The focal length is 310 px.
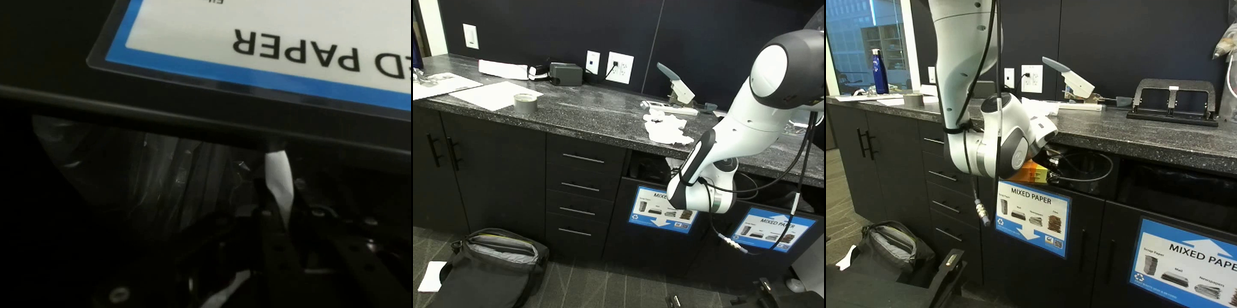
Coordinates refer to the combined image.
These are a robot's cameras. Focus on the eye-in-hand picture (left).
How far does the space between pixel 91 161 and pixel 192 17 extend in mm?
161

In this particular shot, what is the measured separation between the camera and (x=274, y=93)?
0.151 metres

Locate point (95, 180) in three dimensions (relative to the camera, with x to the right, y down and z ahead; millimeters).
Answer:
(-103, 25, 300)

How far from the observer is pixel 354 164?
0.149 metres

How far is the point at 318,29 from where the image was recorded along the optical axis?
0.174 m

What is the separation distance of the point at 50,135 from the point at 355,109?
19.5 centimetres

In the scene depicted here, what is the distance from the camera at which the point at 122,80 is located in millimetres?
149

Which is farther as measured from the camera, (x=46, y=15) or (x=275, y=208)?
(x=46, y=15)

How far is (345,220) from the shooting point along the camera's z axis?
0.121m

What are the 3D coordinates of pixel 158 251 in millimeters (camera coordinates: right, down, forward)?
(-15, 32, 103)

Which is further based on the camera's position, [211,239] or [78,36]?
[78,36]

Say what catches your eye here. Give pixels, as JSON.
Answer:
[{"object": "pale strip", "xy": [228, 291]}]

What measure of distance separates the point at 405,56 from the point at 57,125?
216 mm

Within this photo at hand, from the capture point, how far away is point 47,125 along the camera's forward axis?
213 millimetres

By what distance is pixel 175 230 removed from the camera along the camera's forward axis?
0.492 meters

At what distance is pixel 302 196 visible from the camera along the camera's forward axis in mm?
145

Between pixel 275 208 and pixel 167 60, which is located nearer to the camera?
pixel 275 208

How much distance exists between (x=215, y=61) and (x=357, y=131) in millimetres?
76
